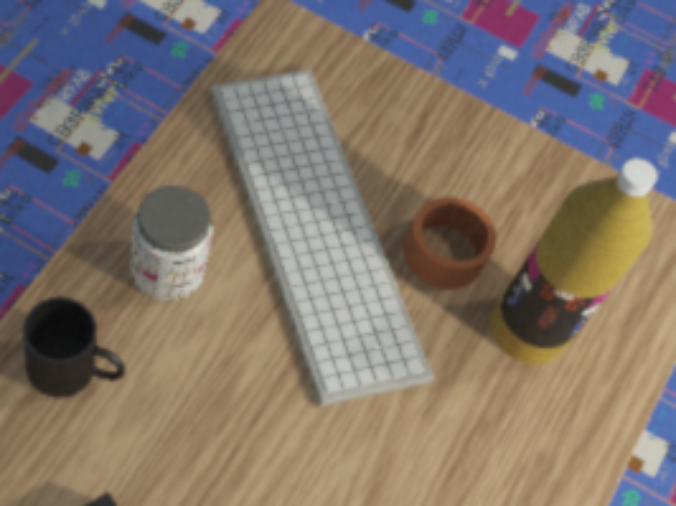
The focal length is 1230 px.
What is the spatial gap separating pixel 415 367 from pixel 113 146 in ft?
3.48

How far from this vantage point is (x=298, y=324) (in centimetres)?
136.4

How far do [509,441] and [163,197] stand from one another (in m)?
0.45

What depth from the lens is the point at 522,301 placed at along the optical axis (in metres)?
1.34

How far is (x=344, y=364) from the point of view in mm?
1345

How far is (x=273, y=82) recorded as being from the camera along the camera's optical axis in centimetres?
152.6

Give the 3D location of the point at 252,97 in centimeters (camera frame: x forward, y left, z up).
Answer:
(150.9, 10.4, 18.9)

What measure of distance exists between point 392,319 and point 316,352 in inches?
3.87

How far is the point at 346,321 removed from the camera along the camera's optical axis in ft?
4.51

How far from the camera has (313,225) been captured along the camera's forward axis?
1431mm

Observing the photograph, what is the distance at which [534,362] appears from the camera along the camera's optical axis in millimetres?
1406

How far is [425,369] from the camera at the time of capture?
1.36m

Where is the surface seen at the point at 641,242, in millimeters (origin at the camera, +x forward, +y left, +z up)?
(1219, -284, 9)

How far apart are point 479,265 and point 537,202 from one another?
162mm
